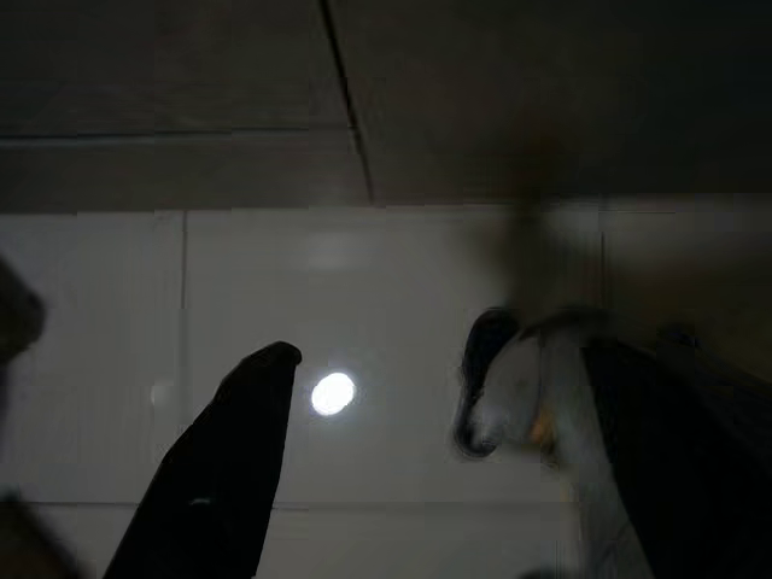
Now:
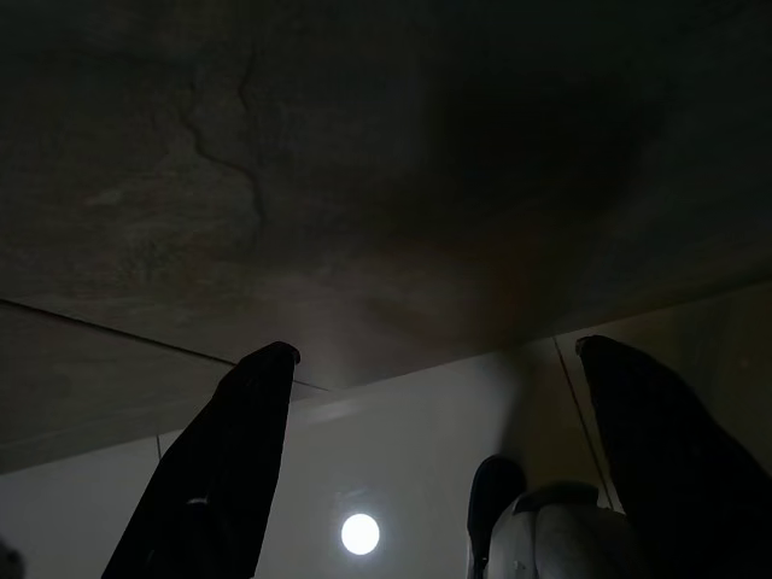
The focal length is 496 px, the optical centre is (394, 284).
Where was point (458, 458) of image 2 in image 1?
[459, 313]
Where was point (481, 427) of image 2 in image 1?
[489, 290]
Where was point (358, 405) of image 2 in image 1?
[376, 240]
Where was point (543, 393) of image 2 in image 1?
[557, 273]
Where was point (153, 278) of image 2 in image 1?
out of view
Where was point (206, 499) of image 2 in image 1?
on the gripper
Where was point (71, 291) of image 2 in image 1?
out of view
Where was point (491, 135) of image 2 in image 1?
out of view
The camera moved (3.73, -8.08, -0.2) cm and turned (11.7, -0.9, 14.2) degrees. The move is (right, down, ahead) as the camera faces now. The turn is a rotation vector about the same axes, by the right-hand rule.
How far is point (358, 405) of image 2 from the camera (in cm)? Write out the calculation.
Same point in image 1: (376, 240)
Lens distortion: small
Corrected for the turn = (376, 240) rotated by (-11.7, 0.9, -14.2) degrees = (386, 345)
Shift in y = 345 − 405 = -60 px
Pixels from centre = 345 − 284 = 61 px
Depth = (focal length × move down − pixels from centre × move ahead) / shift = (496 × (-8.08) − 61 × (-0.2)) / (-60) = (-4007.68 − (-12.2)) / (-60) = -3995.48 / (-60) = 66.6 cm
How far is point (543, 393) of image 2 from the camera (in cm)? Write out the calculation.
Same point in image 1: (557, 273)
Lens distortion: small
Corrected for the turn = (557, 273) rotated by (-11.7, 0.9, -14.2) degrees = (572, 333)
Shift in y = 333 − 393 = -60 px
Pixels from centre = 333 − 284 = 49 px
Depth = (focal length × move down − pixels from centre × move ahead) / shift = (496 × (-8.08) − 49 × (-0.2)) / (-60) = (-4007.68 − (-9.8)) / (-60) = -3997.88 / (-60) = 66.6 cm
